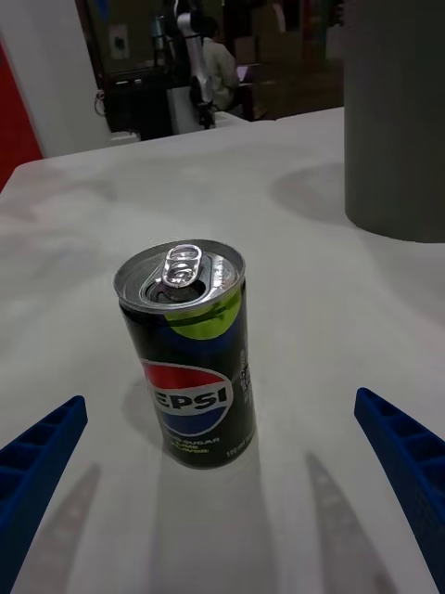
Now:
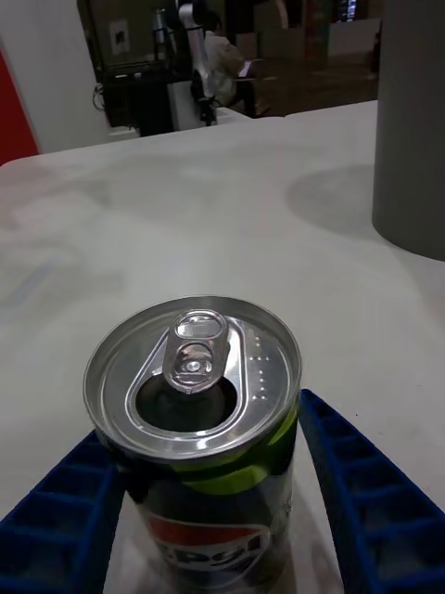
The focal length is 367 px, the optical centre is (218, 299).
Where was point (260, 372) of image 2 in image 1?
[221, 276]
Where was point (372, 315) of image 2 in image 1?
[335, 281]
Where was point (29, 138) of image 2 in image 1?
[34, 143]
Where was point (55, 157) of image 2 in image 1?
[64, 159]
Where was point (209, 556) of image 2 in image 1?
[192, 398]
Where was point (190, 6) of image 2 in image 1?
[188, 14]
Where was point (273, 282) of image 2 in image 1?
[256, 259]
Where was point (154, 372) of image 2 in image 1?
[156, 280]
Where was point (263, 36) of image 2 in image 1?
[261, 41]
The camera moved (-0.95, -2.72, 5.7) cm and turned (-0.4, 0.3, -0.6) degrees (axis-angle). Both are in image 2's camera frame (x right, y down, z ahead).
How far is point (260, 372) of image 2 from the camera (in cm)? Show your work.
Same point in image 1: (221, 276)
Lens distortion: small
With the camera's turn undone = (221, 276) rotated by (0.4, -0.3, 0.6) degrees = (219, 273)
Disparity in y = 273 - 372 = -99 px
Pixels from centre = 273 - 299 = -26 px
Depth = (focal length * move down - pixels from centre * move ahead) / disparity = (367 * (-2.72) - (-26) * 5.7) / (-99) = (-998.24 - (-148.2)) / (-99) = -850.04 / (-99) = 8.6 cm
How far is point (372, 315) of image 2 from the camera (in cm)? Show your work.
Same point in image 1: (335, 281)
Lens distortion: small
With the camera's turn undone = (335, 281) rotated by (0.4, -0.3, 0.6) degrees = (333, 280)
Disparity in x = 333 - 372 = -39 px
Pixels from centre = 333 - 218 = 115 px
Depth = (focal length * move right - pixels from centre * move ahead) / disparity = (367 * (-0.95) - 115 * 5.7) / (-39) = (-348.65 - 655.5) / (-39) = -1004.15 / (-39) = 25.7 cm
